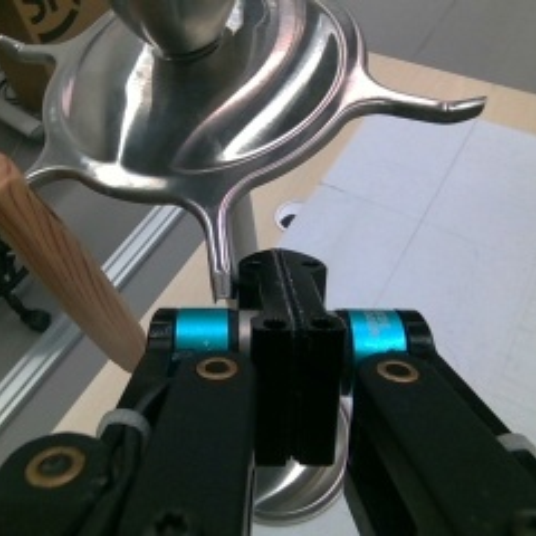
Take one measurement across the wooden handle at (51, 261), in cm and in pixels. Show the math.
Physical size ≈ 1.4 cm
Edges: (34, 276), (77, 240)
Size in the image = √((77 - 34)² + (276 - 240)²) = 56 px
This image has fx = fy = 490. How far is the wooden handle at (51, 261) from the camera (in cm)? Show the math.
Depth = focal length · physical size / size in the image = 490 · 1.4 / 56 = 12.2 cm
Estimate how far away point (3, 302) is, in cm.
133.3
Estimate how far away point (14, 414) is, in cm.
115.3
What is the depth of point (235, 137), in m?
0.110
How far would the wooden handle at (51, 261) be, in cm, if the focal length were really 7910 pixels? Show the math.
Depth = focal length · physical size / size in the image = 7910 · 1.4 / 56 = 197.8 cm
